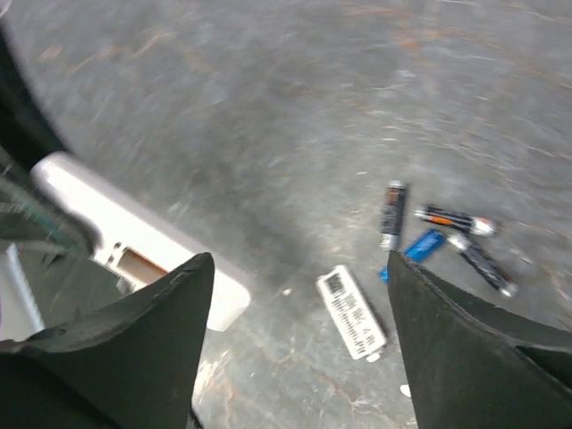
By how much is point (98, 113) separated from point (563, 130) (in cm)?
39.7

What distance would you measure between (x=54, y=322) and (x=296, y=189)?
0.959ft

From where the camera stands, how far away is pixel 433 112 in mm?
233

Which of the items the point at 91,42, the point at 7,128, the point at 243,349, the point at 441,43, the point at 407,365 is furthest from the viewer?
the point at 91,42

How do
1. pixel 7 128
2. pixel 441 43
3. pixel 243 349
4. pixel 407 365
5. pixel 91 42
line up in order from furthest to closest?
pixel 91 42, pixel 243 349, pixel 441 43, pixel 7 128, pixel 407 365

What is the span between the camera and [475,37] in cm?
22.5

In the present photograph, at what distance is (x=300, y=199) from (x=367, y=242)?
5.7cm

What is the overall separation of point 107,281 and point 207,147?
0.160 m

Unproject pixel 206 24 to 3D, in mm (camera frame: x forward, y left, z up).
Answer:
(336, 69, 164)

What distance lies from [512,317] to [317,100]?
0.722 feet

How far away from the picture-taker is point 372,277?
242 mm

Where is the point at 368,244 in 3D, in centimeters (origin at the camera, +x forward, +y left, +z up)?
(24.5, -5.3, -1.9)

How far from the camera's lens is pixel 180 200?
0.330 metres

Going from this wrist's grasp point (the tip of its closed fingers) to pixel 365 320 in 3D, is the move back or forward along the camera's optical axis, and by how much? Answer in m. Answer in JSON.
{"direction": "forward", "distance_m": 0.086}

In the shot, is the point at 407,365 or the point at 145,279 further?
the point at 145,279

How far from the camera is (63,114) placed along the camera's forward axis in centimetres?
42.9

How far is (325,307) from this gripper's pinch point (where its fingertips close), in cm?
11.8

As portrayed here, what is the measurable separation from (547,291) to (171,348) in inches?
7.54

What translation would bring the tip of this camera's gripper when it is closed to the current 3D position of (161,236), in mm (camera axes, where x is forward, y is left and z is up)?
(53, 69, 6)

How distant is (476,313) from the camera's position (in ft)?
0.273

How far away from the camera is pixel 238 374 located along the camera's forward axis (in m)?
0.285

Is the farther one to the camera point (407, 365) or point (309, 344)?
point (309, 344)

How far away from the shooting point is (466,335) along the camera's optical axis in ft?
0.243

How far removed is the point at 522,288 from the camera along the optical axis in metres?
0.201

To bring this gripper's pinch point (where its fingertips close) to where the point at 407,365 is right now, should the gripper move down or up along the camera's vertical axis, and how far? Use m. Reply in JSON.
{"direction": "down", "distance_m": 0.029}

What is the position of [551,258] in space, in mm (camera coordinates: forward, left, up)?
(195, -140, -23)

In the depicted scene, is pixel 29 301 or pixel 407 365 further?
pixel 29 301
